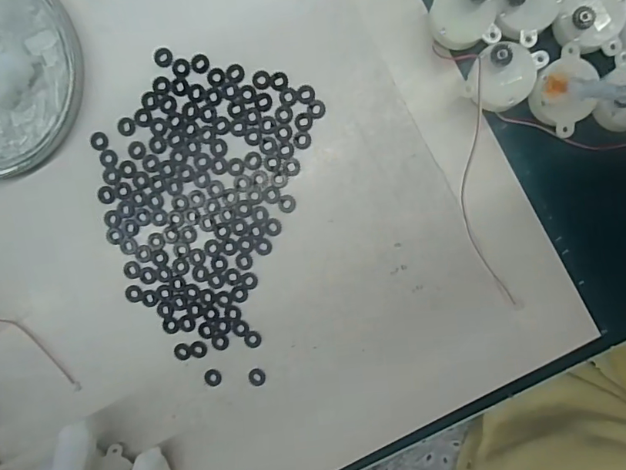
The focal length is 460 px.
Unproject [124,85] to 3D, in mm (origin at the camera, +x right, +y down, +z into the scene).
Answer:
(-110, -87, 279)

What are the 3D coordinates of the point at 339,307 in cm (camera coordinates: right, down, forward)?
(1.6, 4.4, 27.6)

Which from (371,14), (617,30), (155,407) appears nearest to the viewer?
(617,30)

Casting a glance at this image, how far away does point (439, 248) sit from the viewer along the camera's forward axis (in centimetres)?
27.0

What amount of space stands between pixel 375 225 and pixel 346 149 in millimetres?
48

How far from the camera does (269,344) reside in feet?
0.930

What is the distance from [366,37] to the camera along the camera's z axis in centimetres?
26.7

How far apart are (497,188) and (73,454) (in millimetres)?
285

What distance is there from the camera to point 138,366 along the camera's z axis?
11.51 inches

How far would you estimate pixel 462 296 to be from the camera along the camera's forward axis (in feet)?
0.879

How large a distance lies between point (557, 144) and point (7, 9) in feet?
1.077

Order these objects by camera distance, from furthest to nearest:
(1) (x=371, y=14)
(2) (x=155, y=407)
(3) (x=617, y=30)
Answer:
1. (2) (x=155, y=407)
2. (1) (x=371, y=14)
3. (3) (x=617, y=30)

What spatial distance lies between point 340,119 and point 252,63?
0.060 m

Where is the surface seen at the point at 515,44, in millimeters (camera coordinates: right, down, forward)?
(104, -97, 236)

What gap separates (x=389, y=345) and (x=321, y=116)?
141 millimetres

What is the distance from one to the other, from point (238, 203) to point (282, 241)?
1.36 inches

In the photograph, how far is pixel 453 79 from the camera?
0.261 m

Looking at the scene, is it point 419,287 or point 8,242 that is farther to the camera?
point 8,242

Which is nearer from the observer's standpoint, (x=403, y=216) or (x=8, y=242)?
(x=403, y=216)

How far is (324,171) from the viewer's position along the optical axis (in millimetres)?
273

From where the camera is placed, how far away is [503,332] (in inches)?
10.44

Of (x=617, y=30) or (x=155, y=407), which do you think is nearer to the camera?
(x=617, y=30)

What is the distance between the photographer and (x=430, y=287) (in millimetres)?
270
